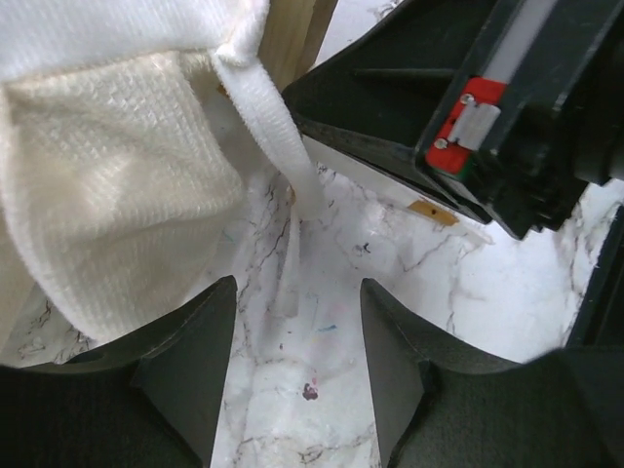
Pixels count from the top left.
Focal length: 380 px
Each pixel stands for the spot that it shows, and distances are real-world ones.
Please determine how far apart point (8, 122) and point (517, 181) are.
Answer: Looks like 10.3 cm.
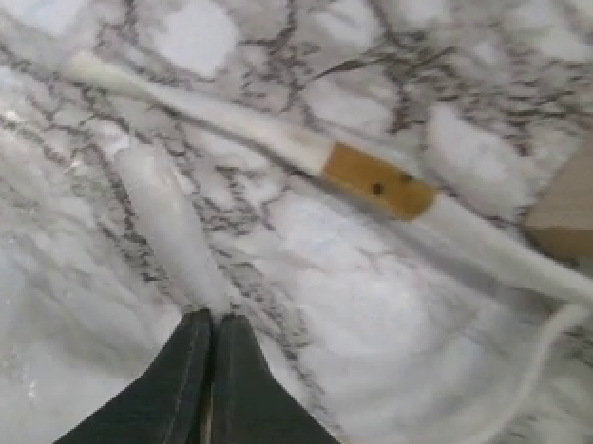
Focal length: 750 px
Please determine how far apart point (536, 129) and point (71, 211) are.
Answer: Looks like 14.0 cm.
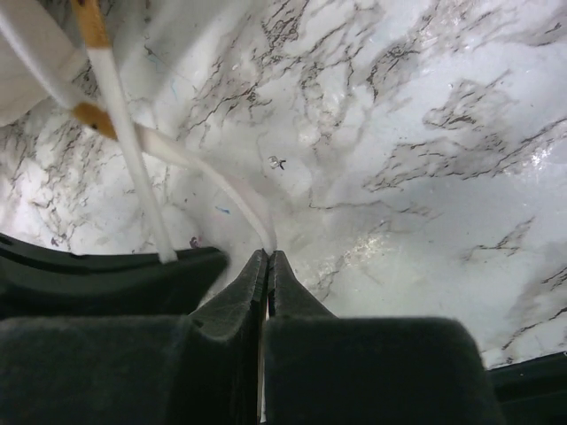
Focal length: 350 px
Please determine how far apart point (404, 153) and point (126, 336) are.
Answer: Looks like 15.4 cm.
